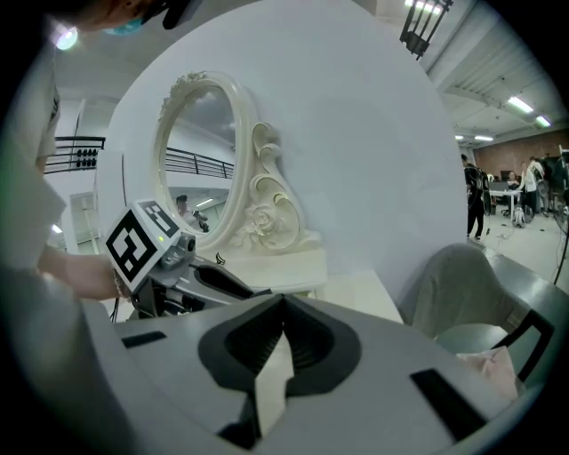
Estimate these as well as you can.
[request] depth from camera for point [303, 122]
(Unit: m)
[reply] ~0.286 meters
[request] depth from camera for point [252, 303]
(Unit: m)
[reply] ~0.089 meters
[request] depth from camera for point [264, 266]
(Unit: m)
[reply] ~0.297 meters
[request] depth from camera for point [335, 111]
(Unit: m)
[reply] ~0.260 meters
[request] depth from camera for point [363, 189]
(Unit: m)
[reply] ~0.285 meters
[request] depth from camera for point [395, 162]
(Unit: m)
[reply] ~0.249 meters
